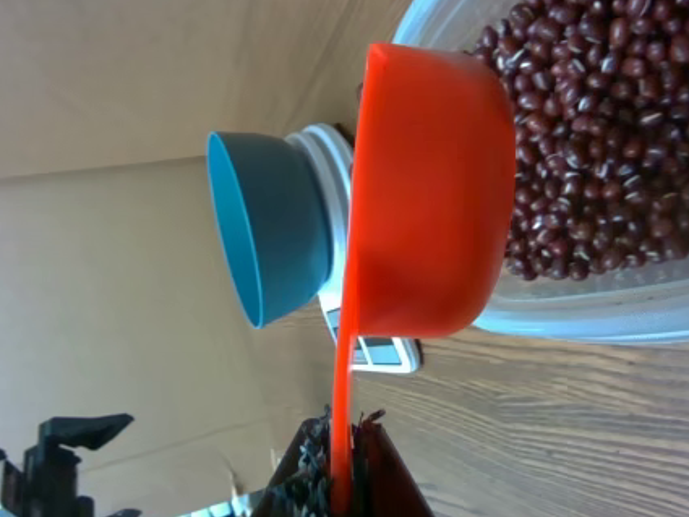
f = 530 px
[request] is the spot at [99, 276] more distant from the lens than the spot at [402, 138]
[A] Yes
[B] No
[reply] [A]
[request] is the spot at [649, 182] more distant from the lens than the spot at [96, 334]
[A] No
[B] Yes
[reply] [A]
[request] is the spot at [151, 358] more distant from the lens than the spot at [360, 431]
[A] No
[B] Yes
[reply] [B]
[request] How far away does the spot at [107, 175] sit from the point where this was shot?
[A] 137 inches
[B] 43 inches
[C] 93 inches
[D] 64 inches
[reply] [B]
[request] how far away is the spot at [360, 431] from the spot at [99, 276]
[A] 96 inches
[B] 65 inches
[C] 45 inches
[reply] [C]
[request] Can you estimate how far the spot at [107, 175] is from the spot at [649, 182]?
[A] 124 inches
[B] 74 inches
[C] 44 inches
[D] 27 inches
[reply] [C]
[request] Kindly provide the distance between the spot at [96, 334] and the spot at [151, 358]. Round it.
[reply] 5 inches.
